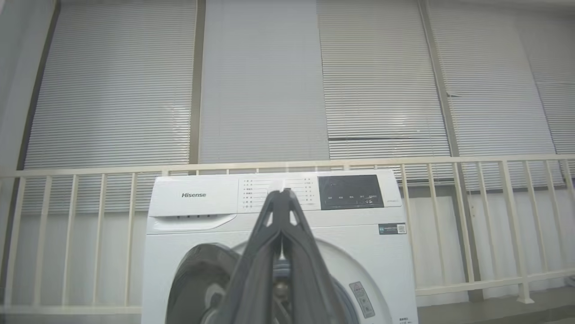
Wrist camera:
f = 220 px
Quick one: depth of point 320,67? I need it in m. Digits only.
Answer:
1.41
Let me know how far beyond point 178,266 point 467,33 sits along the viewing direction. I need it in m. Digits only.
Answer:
1.01
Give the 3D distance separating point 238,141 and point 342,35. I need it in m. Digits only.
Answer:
0.96
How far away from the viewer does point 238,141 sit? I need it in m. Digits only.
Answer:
1.30
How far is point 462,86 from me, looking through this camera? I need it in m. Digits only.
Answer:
1.39
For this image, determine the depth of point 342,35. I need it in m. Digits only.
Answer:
1.45
